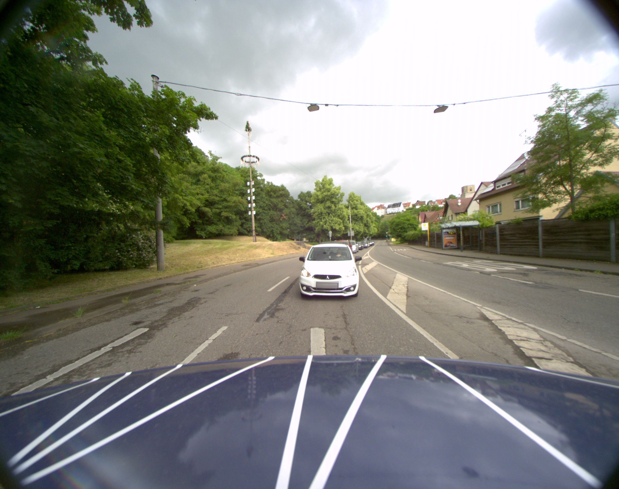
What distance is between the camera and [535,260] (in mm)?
11486

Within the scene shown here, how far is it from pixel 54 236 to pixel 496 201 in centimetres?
3886

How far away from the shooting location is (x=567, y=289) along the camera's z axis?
6.49 m

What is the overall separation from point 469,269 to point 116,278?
1649 cm

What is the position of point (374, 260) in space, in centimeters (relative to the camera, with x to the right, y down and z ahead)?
(502, 104, 1724)

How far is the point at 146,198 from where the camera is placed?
7.51 m

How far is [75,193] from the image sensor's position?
543 cm

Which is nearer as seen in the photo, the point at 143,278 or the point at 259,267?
the point at 143,278

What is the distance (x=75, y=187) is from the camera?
17.7ft

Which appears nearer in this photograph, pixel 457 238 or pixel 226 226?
pixel 457 238

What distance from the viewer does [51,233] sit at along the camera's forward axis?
257 inches

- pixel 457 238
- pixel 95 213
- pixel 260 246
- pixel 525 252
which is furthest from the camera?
pixel 260 246

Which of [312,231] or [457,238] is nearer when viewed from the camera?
[457,238]

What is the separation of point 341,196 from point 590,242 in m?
37.7

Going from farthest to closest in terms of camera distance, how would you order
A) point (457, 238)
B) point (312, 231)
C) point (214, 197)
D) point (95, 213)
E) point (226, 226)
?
point (312, 231)
point (226, 226)
point (214, 197)
point (457, 238)
point (95, 213)

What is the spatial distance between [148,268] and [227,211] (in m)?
29.2

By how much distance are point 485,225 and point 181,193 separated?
69.0ft

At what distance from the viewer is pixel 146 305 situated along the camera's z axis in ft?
20.2

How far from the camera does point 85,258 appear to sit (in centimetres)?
784

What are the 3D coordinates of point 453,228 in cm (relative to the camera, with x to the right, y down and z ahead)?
(1409, -184, 2152)

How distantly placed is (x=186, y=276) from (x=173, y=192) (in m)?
4.23

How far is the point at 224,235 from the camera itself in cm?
4415

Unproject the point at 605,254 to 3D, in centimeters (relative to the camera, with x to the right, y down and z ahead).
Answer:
(1241, 30, 914)
